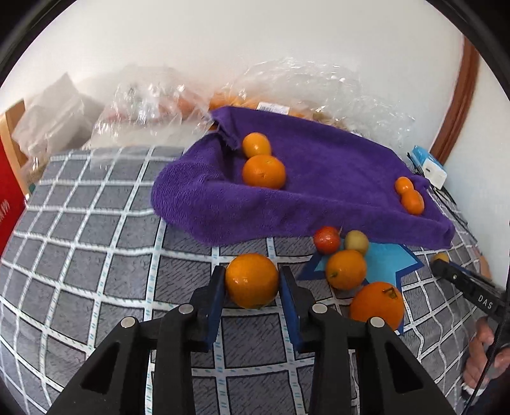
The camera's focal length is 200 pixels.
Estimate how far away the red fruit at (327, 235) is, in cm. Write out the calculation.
Physical span: about 2.2 cm
Edges: (327, 226), (327, 254)
Apparent span = 254 - 226 = 28 px
Depth = focal length * physical span / apparent span = 200 * 2.2 / 28 = 15.7 cm
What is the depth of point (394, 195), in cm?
24.1
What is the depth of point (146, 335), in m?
0.06
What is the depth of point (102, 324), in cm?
8.5
